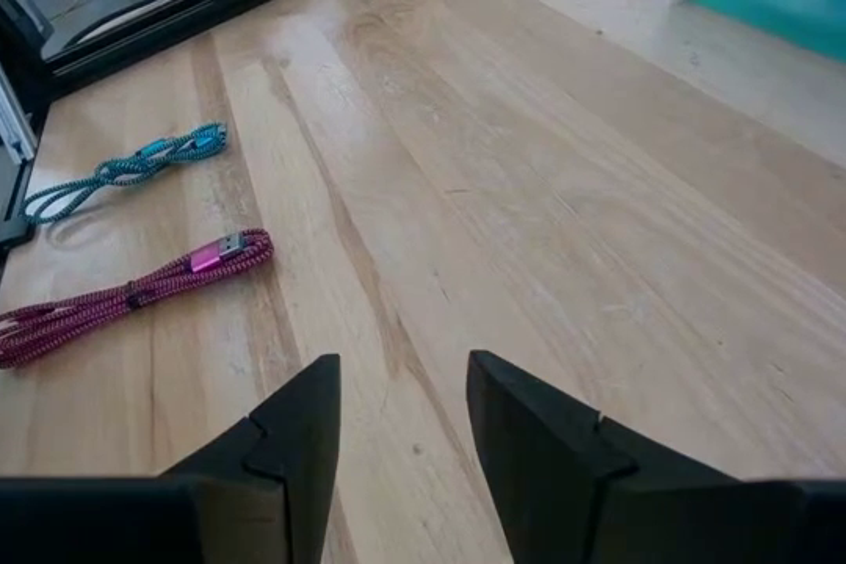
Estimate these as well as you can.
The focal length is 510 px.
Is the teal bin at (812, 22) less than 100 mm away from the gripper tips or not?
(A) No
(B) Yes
A
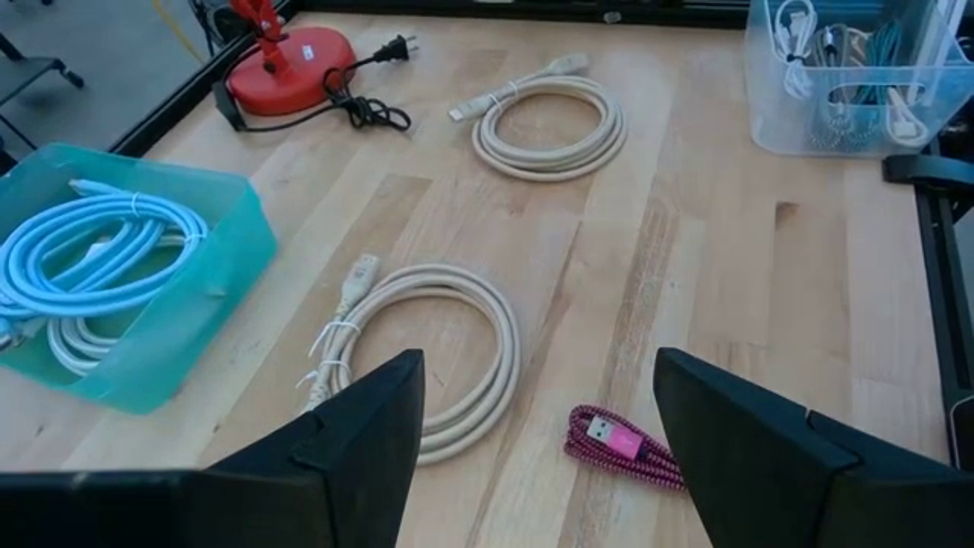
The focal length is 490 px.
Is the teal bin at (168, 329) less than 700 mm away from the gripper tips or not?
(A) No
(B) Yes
B
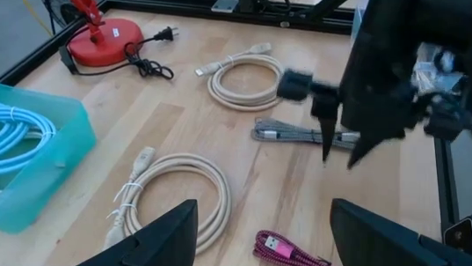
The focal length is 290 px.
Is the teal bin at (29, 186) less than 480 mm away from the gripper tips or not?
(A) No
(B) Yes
B
